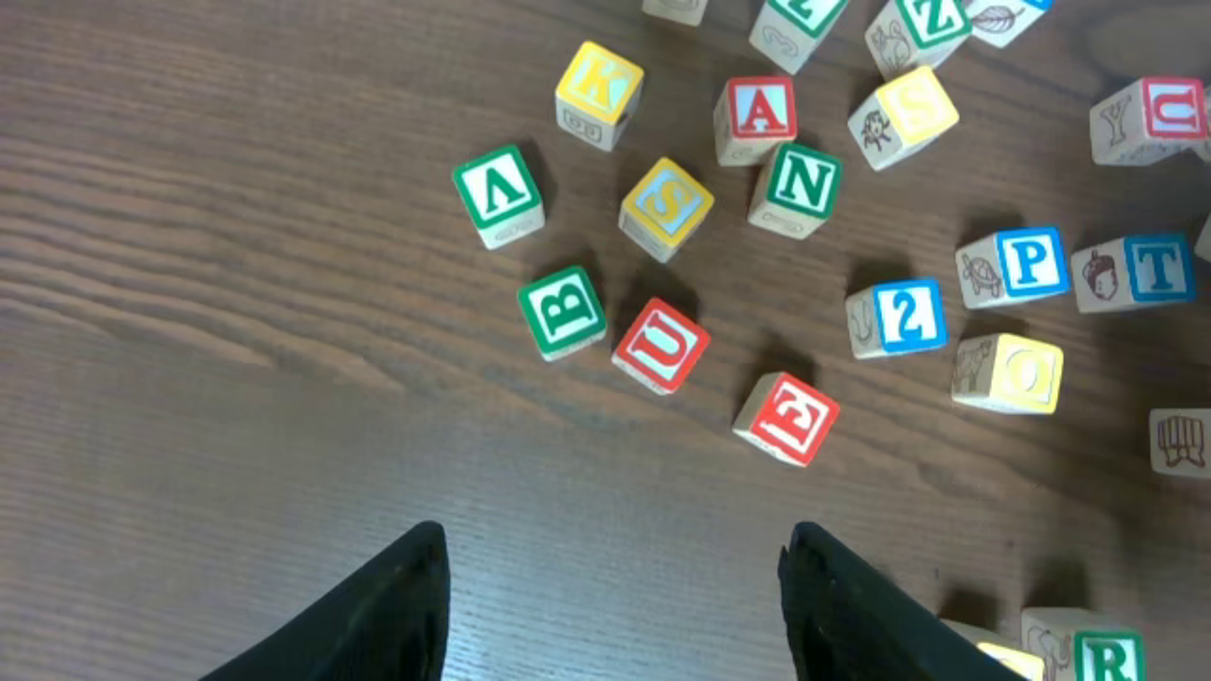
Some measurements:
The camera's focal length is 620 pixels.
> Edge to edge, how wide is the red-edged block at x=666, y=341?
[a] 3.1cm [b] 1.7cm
a
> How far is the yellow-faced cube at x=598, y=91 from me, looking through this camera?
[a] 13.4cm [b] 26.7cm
b
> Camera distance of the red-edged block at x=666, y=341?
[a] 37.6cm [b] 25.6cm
b
